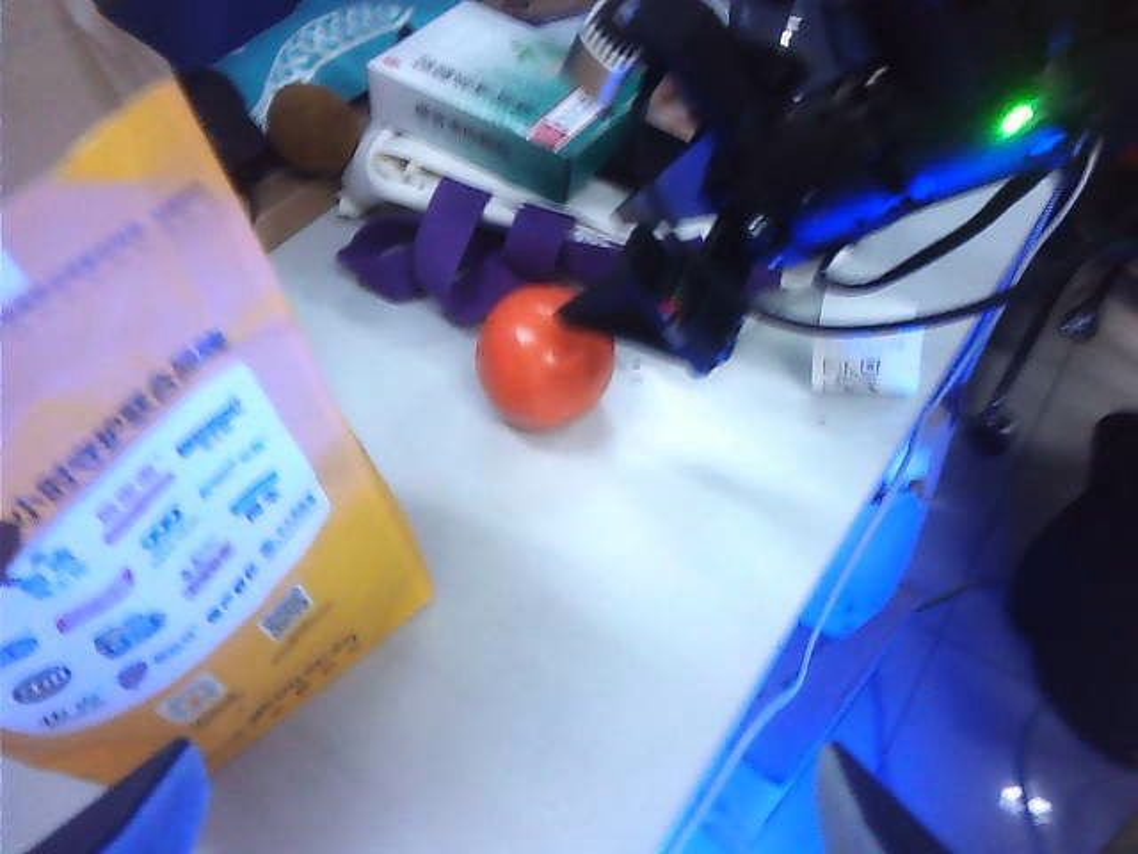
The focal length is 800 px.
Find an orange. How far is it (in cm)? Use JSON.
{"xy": [544, 358], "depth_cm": 41.8}
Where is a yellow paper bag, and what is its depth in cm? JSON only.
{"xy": [169, 515], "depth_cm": 23.7}
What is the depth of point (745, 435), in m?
0.459
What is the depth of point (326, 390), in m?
0.267
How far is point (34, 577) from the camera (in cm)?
20.9
